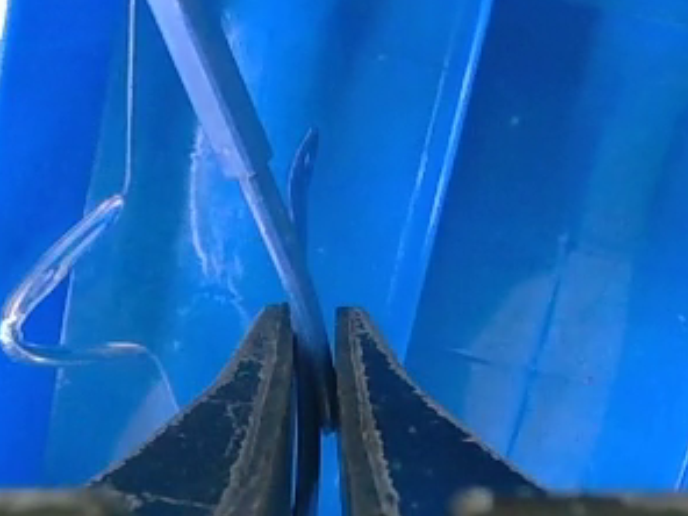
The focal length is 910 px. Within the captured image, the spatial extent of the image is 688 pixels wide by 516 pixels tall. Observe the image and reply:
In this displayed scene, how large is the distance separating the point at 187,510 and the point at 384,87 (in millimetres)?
151

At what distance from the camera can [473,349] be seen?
0.227m

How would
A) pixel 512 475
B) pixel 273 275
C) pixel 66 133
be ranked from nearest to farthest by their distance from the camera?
pixel 512 475 → pixel 66 133 → pixel 273 275

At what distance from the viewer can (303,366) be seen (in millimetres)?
124

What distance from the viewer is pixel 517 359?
227mm

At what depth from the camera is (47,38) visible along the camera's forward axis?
0.564 feet

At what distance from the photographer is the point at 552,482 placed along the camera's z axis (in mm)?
80

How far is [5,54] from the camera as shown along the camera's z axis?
0.523ft

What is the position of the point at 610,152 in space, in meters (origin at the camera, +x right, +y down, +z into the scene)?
(0.062, -0.025, 0.212)

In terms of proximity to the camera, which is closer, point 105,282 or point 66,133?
point 66,133

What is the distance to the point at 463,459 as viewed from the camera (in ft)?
0.284

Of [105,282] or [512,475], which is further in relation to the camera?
[105,282]

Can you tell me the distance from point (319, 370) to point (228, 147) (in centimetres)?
3.3

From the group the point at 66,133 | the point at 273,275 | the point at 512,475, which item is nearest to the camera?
the point at 512,475

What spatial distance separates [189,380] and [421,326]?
0.123 meters

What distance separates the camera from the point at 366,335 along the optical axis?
0.418ft

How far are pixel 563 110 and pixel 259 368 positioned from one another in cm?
12.5

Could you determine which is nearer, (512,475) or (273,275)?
(512,475)

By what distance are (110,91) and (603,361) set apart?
0.134 m

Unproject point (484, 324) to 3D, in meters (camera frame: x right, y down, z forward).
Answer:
(0.034, 0.016, 0.226)

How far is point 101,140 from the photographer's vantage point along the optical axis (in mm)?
209

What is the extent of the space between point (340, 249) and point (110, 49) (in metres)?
0.072

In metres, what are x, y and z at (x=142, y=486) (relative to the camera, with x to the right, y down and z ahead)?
(-0.017, 0.020, 0.079)
